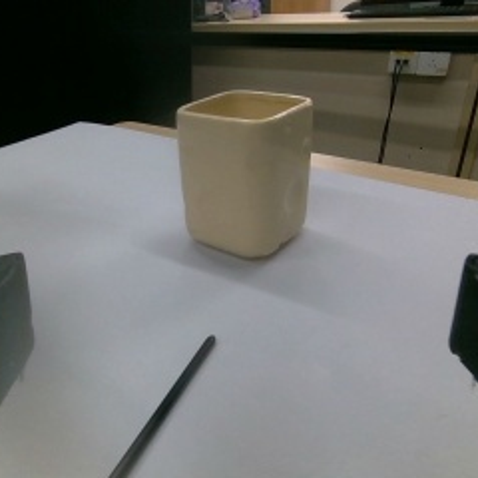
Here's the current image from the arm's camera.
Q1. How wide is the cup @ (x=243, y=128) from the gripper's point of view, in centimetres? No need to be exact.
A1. approximately 10 cm

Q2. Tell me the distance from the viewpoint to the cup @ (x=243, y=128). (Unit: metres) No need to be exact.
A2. approximately 0.28 m

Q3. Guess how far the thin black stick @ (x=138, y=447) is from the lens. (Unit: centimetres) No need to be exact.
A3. approximately 20 cm

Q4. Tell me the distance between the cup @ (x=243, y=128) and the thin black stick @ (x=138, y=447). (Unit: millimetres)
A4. approximately 195 mm

